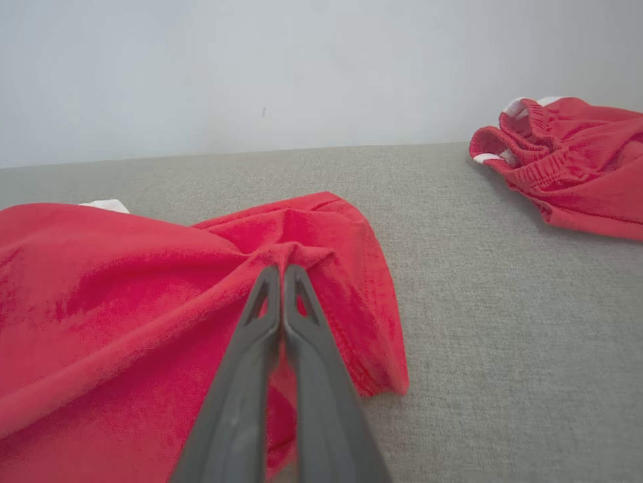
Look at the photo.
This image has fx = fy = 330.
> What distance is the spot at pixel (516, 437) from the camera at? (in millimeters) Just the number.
140
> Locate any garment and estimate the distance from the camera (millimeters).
(66, 295), 170 millimeters
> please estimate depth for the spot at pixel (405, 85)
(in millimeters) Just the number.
481
